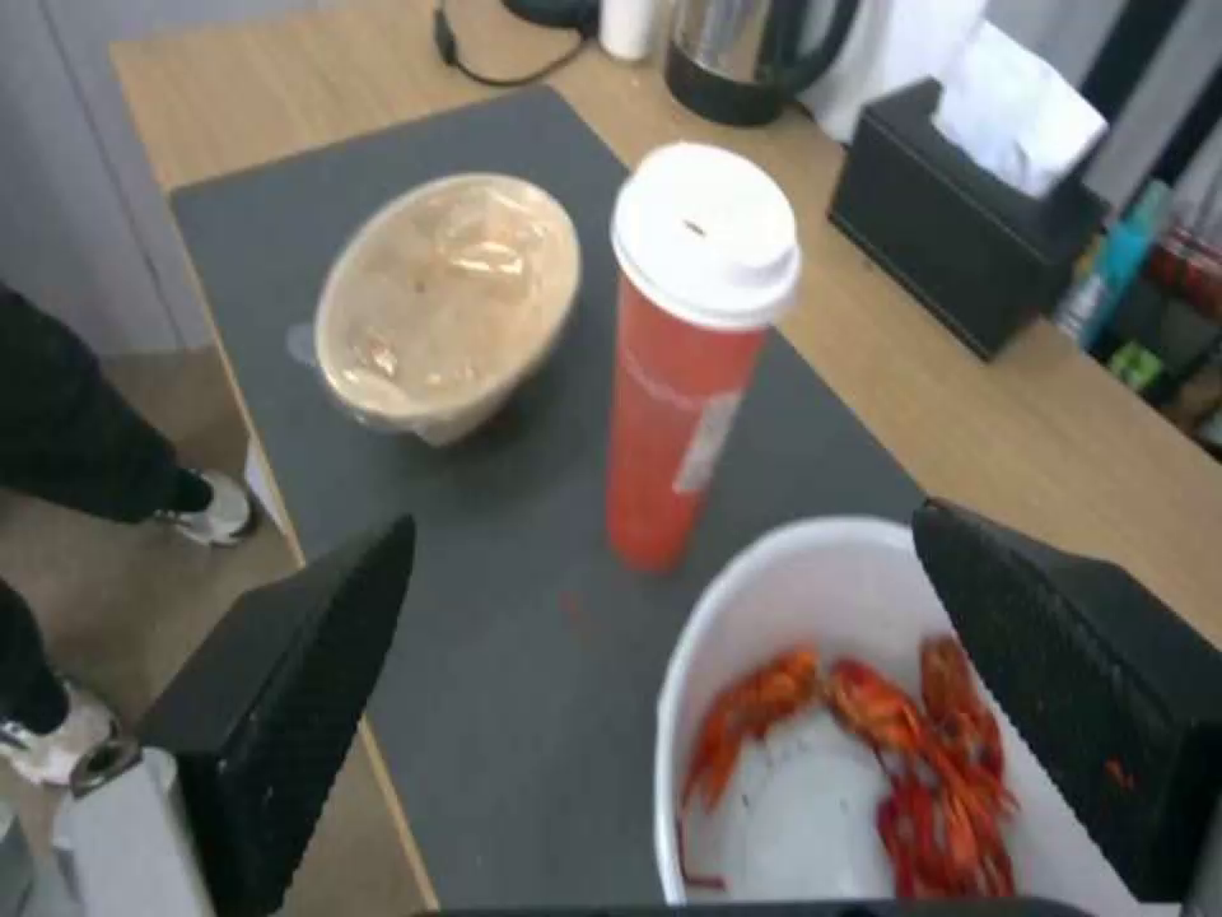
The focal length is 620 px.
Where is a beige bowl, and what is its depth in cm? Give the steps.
Location: (452, 291)
Opposite edges: (346, 407), (545, 193)
Size in the image = sqrt((545 - 346)**2 + (407 - 193)**2) = 292 px
Actual size ~ 20.3 cm
Depth = focal length * actual size / size in the image = 620 * 20.3 / 292 = 43.1 cm
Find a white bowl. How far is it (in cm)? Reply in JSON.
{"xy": [842, 587], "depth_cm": 34.2}
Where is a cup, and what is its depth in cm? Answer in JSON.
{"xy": [702, 224], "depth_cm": 27.1}
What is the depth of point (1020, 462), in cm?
50.8
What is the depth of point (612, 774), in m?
0.345
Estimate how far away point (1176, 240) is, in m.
0.884
